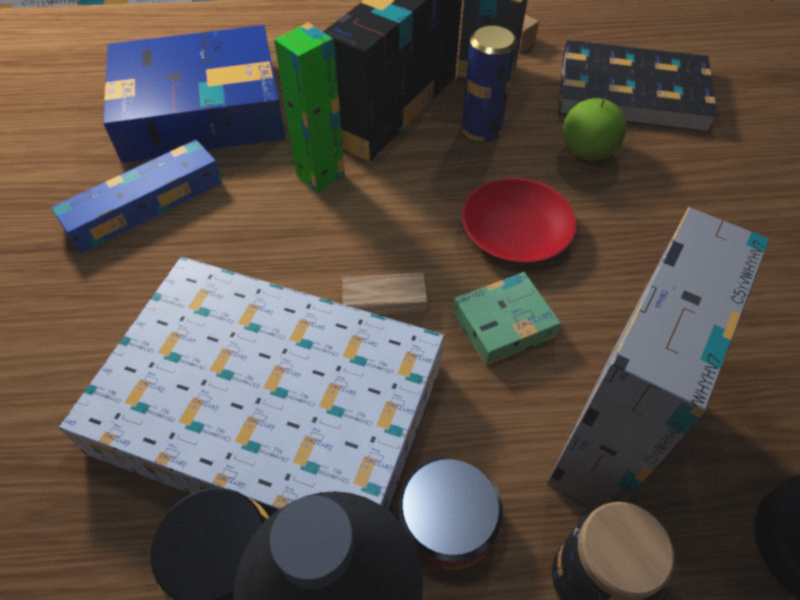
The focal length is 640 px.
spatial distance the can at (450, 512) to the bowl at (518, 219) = 36 centimeters.
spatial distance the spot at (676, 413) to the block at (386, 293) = 33 centimeters.
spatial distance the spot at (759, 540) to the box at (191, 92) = 76 centimeters.
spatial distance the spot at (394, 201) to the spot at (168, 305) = 29 centimeters.
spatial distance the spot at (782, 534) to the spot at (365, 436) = 34 centimeters.
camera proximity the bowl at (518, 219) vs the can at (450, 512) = The can.
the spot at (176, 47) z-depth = 84 centimeters.
